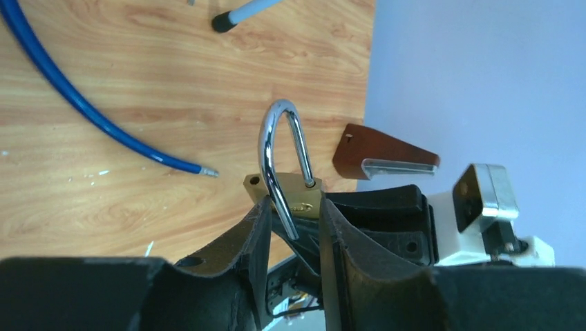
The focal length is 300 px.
Does the gripper's pointing line miss the chrome shackle at (281, 208) by more than 4 cm?
A. Yes
B. No
-> B. No
Is the brass padlock at (302, 196) within 4.3 cm of the gripper's fingertips in a straight line?
A. No
B. Yes
-> A. No
